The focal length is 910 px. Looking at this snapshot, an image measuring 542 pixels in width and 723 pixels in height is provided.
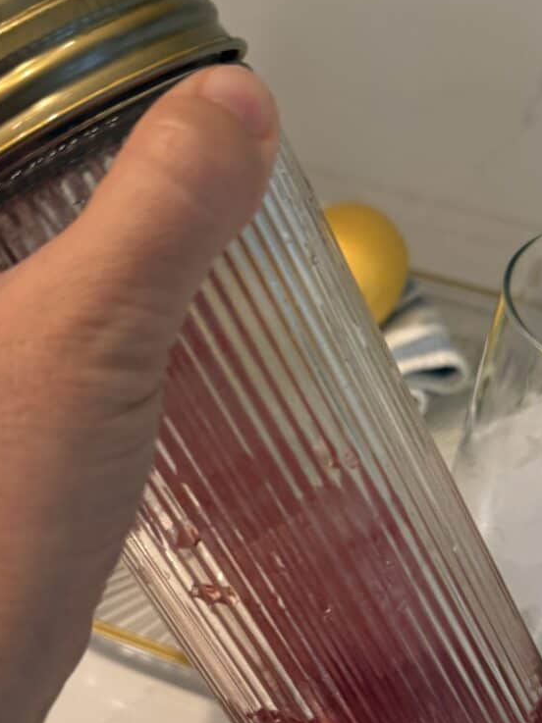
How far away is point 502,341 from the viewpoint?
11.6 inches

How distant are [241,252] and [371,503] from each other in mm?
76

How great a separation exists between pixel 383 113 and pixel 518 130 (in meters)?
0.06

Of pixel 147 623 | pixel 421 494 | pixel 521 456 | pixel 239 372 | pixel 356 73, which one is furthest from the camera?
pixel 356 73

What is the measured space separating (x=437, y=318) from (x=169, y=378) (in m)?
0.25

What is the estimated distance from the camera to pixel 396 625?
247 mm

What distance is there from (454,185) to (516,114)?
1.9 inches

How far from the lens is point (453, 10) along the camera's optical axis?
40 cm

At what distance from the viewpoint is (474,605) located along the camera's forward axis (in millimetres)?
263

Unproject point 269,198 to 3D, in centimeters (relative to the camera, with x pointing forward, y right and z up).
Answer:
(21, 0, 4)

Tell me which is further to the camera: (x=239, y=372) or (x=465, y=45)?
(x=465, y=45)

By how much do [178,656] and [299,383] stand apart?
169 millimetres

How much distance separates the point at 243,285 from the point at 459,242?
29 cm

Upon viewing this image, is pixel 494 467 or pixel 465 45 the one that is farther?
pixel 465 45

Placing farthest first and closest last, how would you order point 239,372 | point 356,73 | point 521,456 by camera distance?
point 356,73, point 521,456, point 239,372

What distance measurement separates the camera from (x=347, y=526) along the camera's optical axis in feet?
0.76

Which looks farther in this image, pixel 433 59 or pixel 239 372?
pixel 433 59

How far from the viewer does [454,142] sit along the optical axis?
0.44 m

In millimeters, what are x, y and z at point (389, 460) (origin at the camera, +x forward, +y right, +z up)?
(238, 31, -26)

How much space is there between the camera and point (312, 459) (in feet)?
0.74

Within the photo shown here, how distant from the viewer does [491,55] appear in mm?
404

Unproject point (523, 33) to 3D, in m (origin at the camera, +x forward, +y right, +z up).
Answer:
(0.39, 0.11, 0.14)

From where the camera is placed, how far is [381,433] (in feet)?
0.77
